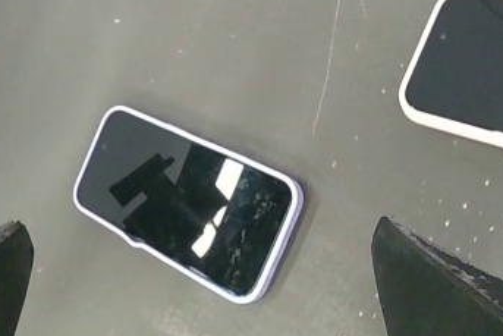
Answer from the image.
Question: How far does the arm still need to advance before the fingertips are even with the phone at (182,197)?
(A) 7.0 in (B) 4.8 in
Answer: (B) 4.8 in

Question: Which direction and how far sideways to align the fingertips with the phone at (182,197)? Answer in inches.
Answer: Left 0.6 in.

